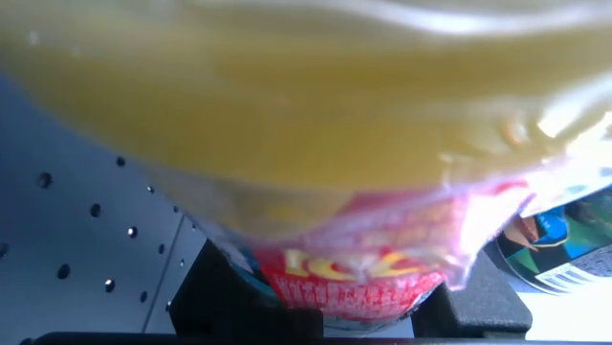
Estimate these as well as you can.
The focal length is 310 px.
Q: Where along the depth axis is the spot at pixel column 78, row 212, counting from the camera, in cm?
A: about 11.4 centimeters
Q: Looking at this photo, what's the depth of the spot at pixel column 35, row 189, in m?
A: about 0.098 meters
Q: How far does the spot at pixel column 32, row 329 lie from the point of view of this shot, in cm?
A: about 10.0 centimeters
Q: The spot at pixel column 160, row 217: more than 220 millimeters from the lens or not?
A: no
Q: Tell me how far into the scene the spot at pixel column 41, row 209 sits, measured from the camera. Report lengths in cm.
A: about 10.1 centimeters
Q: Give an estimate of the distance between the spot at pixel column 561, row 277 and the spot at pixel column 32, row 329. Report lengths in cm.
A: about 24.8 centimeters
